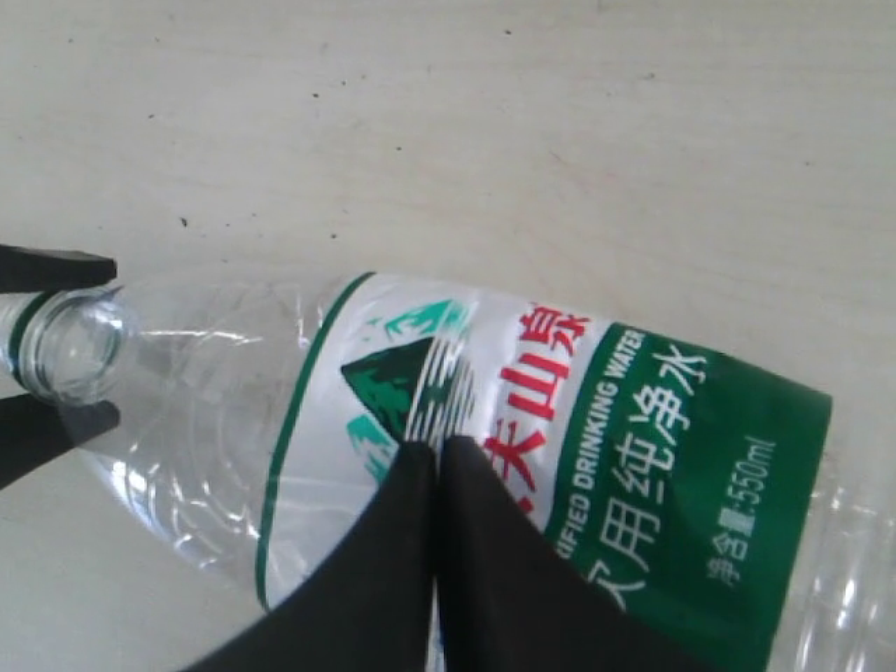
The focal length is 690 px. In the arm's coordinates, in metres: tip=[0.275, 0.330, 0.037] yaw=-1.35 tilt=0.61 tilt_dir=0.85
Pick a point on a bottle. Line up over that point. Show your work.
Bottle: pixel (651, 514)
Where the gripper would land: (520, 463)
Offset right in the image: about 0.036 m
Offset up in the image: about -0.001 m
Image right, in the arm's axes = (cos(yaw), sin(yaw)) = (cos(-1.35), sin(-1.35)) = (0.219, -0.976)
Image up, in the arm's axes = (-sin(yaw), cos(yaw)) = (0.976, 0.219)
Move = offset right * image right + offset up * image up = 0.036 * (0.219, -0.976) + (-0.001) * (0.976, 0.219) = (0.007, -0.035) m
New position = tip + move = (0.275, 0.330) + (0.007, -0.035) = (0.282, 0.295) m
Length of the move = sqrt(0.007^2 + (-0.035)^2) = 0.036 m
Lined up already (within 0.02 m)? 0.036 >= 0.02, so no
